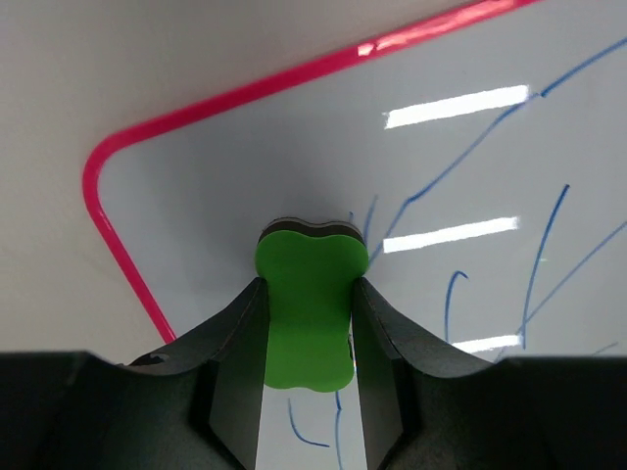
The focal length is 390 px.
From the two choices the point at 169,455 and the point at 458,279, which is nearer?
the point at 169,455

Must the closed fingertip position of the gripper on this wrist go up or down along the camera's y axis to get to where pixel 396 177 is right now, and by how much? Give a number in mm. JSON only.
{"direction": "up", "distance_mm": 40}

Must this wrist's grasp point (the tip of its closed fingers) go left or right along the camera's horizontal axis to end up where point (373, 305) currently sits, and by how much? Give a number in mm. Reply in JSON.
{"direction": "right", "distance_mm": 19}

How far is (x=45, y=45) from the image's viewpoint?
0.124 metres

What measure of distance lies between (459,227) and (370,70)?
66mm

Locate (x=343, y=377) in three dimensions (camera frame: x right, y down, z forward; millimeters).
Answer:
(12, 57, 159)

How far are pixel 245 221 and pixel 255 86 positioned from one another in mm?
49

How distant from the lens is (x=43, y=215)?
0.493ft

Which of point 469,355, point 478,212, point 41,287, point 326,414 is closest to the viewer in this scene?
point 469,355

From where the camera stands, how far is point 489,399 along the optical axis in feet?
0.130

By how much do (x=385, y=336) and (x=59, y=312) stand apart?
0.508 ft

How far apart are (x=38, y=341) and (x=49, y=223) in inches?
2.54

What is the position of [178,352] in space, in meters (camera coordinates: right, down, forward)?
(-0.028, 0.023, 0.078)

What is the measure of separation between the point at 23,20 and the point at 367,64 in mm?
111

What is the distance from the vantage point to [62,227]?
0.500ft

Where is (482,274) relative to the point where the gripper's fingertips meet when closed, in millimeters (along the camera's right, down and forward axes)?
(69, -4, 5)

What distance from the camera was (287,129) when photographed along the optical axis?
0.434 feet

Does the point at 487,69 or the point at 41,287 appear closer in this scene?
the point at 487,69

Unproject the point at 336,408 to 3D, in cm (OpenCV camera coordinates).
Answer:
(1.0, 8.3, 18.9)

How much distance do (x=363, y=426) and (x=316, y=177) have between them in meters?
0.084

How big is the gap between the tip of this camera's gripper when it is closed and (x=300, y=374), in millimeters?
39

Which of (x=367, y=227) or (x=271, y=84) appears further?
(x=367, y=227)

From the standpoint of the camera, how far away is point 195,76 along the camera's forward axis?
0.126m

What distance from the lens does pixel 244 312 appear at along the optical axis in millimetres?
105

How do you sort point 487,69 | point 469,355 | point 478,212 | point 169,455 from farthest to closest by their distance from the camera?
point 478,212 > point 487,69 > point 469,355 > point 169,455

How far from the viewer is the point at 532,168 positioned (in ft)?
0.445

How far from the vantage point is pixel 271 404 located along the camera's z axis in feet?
0.613
